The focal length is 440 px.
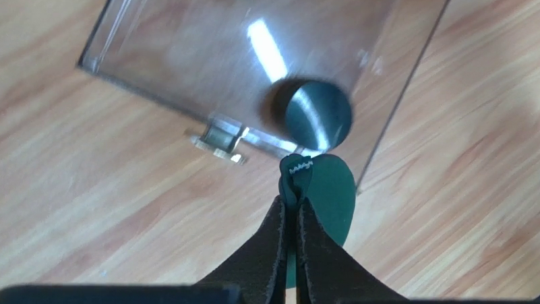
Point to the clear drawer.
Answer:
(141, 87)

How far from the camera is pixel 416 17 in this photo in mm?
309

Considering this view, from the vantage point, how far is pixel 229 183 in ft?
0.966

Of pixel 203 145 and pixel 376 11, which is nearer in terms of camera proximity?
pixel 203 145

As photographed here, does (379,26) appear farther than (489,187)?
No

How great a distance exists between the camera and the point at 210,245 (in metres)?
0.298

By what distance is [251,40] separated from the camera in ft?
0.928

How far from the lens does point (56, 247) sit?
274mm

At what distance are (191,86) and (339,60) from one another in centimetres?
10.2

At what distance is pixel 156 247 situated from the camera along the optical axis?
0.289m

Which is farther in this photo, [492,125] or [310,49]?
[492,125]

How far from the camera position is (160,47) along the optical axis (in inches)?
10.64

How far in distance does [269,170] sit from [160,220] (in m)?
0.078

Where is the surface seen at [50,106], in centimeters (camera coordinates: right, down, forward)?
(-12.7, -2.7, 26.0)

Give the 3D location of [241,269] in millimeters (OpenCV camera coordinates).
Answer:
(-6, 23, 88)

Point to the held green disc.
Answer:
[326,206]

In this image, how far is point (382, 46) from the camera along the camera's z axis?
306mm

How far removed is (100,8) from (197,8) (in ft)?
0.184

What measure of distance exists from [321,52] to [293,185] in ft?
0.581
